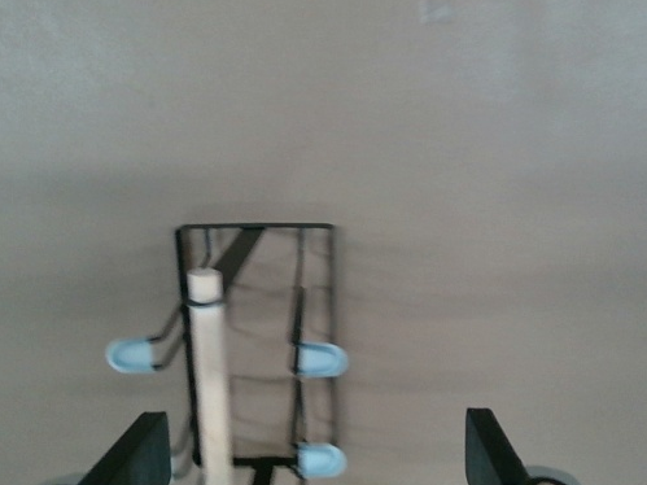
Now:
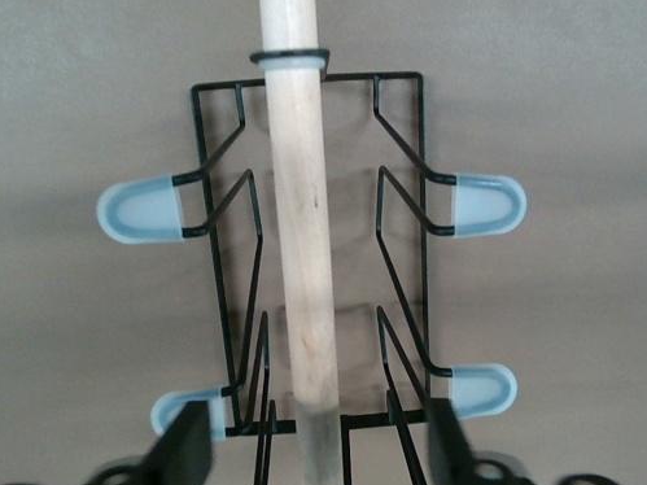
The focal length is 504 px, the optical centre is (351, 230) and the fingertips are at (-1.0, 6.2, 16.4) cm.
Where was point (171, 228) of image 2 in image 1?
[146, 365]
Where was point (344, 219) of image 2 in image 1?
[278, 319]
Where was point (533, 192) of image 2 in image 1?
[415, 307]
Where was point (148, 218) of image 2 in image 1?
[133, 358]
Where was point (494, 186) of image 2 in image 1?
[323, 349]
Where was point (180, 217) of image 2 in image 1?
[151, 358]
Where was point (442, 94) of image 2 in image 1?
[350, 238]
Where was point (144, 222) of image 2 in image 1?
[131, 360]
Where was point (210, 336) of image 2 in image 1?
[181, 393]
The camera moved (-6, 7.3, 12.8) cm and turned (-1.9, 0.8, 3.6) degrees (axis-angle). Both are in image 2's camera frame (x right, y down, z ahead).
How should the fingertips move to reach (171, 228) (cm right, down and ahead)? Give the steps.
Same point in image 1: (146, 365)
Lens distortion: small
Corrected for the turn = (146, 365) rotated by (1.9, -0.8, -3.6) degrees = (148, 361)
Parallax in y = 361 − 228 = 133 px
Pixels from centre = 361 − 230 = 131 px
Depth = (focal length × move down − pixels from centre × move ahead) / parallax = (504 × 7.3 − 131 × 12.8) / 133 = (3679.2 − 1676.8) / 133 = 2002.4 / 133 = 15.1 cm
Right of the camera = (x − centre x) × depth / focal length = (171 − 351) × 15.1 / 504 = -5.4 cm
Down from the camera = (y − centre y) × depth / focal length = (228 − 230) × 15.1 / 504 = -0.1 cm
Offset = (right, down, depth) − fingertips = (-5.4, -0.1, 15.1) − (-1.0, 6.2, 16.4) = (-4.4, -6.3, -1.3) cm
Between the fingers? no
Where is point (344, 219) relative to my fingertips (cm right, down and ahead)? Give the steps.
Same point in image 1: (278, 319)
Lens distortion: small
Corrected for the turn = (278, 319) rotated by (1.9, -0.8, -3.6) degrees = (276, 307)
Parallax in y = 307 − 219 = 88 px
Pixels from centre = 307 − 230 = 77 px
Depth = (focal length × move down − pixels from centre × move ahead) / parallax = (504 × 7.3 − 77 × 12.8) / 88 = (3679.2 − 985.6) / 88 = 2693.6 / 88 = 30.6 cm
Right of the camera = (x − centre x) × depth / focal length = (344 − 351) × 30.6 / 504 = -0.4 cm
Down from the camera = (y − centre y) × depth / focal length = (219 − 230) × 30.6 / 504 = -0.7 cm
Offset = (right, down, depth) − fingertips = (-0.4, -0.7, 30.6) − (-1.0, 6.2, 16.4) = (0.6, -6.9, 14.2) cm
Between the fingers? no
